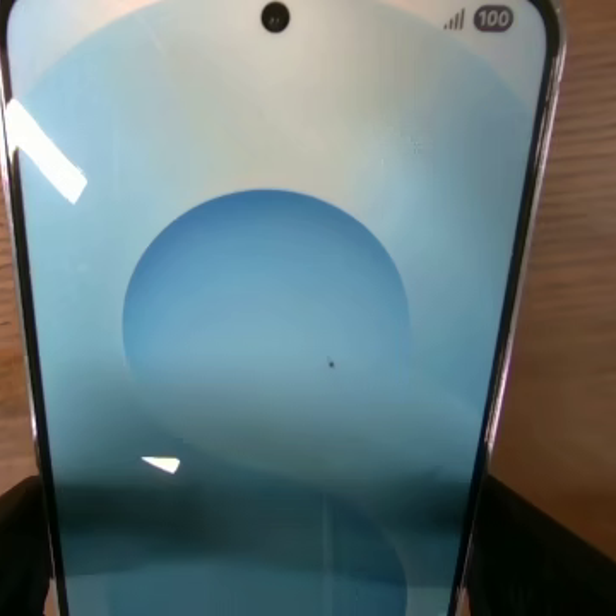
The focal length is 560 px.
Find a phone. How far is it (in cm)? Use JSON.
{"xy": [271, 154], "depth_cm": 7.6}
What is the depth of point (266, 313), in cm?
8.2
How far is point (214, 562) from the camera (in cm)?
9.5
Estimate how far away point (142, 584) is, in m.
0.096
